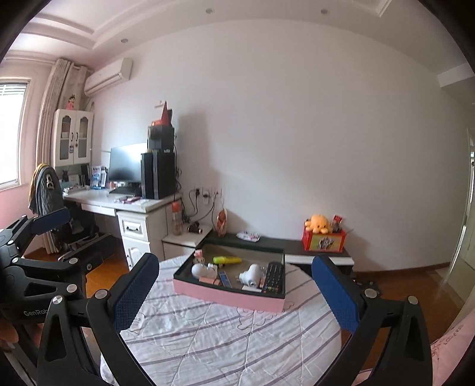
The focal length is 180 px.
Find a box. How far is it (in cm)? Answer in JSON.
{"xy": [185, 284], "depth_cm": 41.4}
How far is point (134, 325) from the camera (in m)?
0.29
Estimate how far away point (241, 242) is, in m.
1.42
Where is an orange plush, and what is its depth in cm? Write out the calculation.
Location: (317, 224)
Edges: (317, 214), (317, 233)
Size in the image = 233 - 214 = 19 px
Actual size: about 13.8 cm
Depth = focal length * actual size / size in the image = 180 * 13.8 / 19 = 130.7 cm
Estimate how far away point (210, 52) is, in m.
1.30
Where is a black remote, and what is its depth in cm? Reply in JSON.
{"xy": [272, 284], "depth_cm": 41.9}
